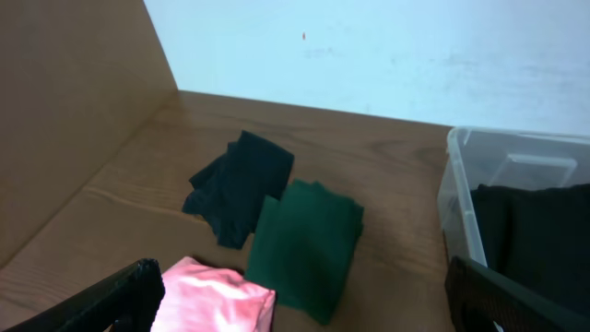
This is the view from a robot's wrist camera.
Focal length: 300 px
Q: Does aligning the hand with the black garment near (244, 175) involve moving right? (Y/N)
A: N.
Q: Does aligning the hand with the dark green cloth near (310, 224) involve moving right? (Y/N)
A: Y.
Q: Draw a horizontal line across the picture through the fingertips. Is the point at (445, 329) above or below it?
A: Below.
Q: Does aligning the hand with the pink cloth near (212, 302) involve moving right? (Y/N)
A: N.
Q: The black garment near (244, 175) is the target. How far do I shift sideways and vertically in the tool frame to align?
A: Left by 9.0 cm, down by 16.6 cm.
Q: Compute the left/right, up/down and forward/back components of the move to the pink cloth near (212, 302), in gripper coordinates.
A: Left by 10.3 cm, down by 23.7 cm, forward by 18.2 cm.
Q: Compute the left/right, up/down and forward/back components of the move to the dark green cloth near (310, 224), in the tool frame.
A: Right by 1.7 cm, down by 17.3 cm, forward by 25.5 cm.
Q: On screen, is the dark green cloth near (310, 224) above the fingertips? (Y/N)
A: Y.
